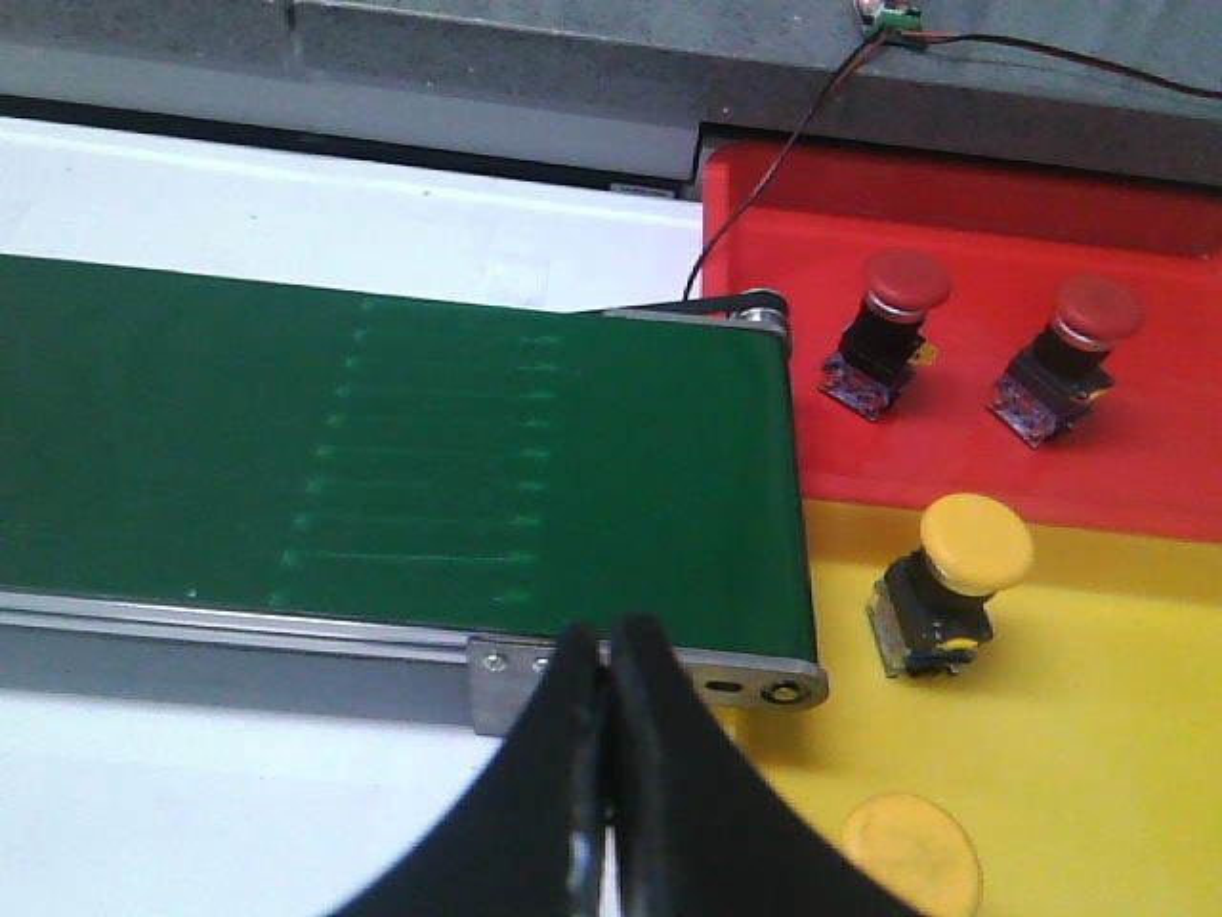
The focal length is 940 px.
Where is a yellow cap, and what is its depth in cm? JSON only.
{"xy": [978, 545], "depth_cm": 31.6}
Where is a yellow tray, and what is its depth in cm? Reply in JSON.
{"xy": [1072, 749], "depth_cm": 35.1}
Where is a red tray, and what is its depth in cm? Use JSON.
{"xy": [1012, 230], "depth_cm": 55.2}
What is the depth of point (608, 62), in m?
0.489
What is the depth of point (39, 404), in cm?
33.4
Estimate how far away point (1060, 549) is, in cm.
38.8
